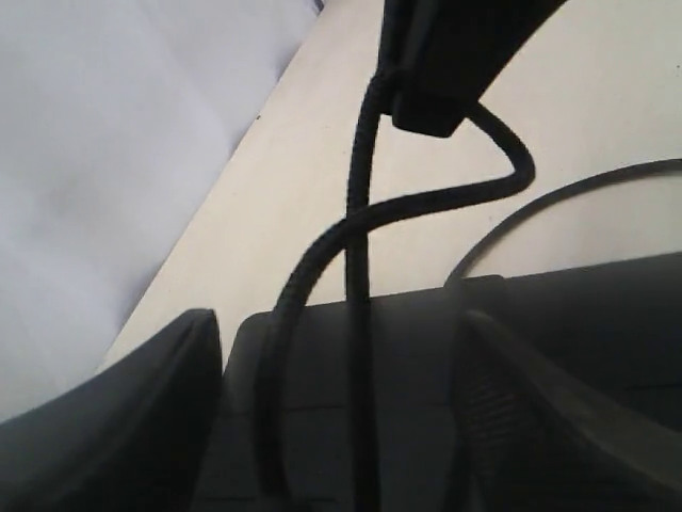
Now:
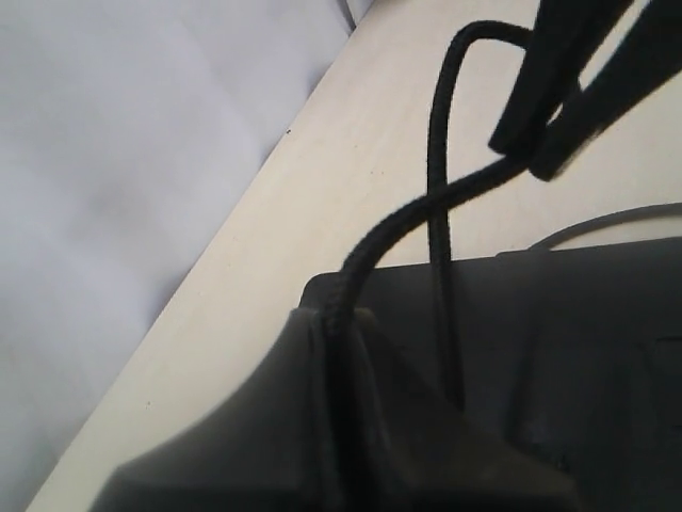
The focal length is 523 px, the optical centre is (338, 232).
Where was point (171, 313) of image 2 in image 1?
[142, 313]
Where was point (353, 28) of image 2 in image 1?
[320, 7]
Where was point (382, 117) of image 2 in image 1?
[353, 96]
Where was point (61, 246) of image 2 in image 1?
[17, 251]
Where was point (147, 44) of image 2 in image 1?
[98, 31]
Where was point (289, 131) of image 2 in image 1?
[259, 117]
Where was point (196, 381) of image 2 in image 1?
hidden
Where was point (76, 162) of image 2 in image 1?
[27, 160]
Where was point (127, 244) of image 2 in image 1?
[90, 245]
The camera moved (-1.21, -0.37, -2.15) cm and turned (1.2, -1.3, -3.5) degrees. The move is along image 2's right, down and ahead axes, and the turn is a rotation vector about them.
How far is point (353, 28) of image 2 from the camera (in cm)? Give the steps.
Match in image 1: (320, 7)
Lens distortion: small
Corrected for the turn = (320, 7) rotated by (-1.2, 1.3, 3.5) degrees = (345, 20)
Disparity in x = 345 − 353 = -8 px, too small to triangulate
Depth ≈ 85.1 cm
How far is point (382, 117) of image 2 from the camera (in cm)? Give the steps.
Match in image 1: (353, 96)
Lens distortion: small
Corrected for the turn = (353, 96) rotated by (-1.2, 1.3, 3.5) degrees = (373, 109)
Disparity in x = 373 − 382 = -9 px, too small to triangulate
Depth ≈ 60.6 cm
